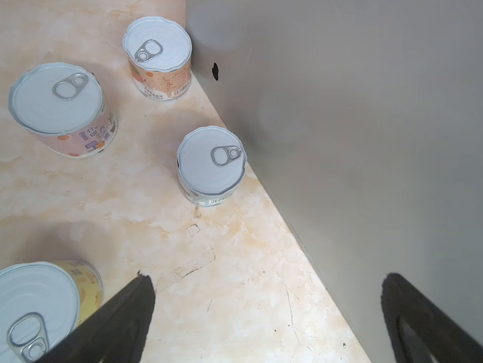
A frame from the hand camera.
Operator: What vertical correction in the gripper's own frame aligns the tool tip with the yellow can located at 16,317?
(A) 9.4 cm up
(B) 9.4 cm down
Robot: B
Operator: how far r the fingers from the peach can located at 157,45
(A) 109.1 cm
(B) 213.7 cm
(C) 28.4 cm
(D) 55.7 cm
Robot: C
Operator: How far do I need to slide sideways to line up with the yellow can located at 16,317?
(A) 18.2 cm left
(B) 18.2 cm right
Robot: A
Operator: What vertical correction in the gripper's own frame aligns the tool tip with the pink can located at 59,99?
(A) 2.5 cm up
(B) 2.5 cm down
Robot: A
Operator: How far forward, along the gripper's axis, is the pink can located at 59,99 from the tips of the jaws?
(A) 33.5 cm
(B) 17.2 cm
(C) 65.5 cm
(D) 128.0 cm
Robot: B
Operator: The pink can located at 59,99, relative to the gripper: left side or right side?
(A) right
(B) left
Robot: B
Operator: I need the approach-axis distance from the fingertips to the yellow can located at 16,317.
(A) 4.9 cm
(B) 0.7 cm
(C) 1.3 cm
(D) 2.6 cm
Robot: A
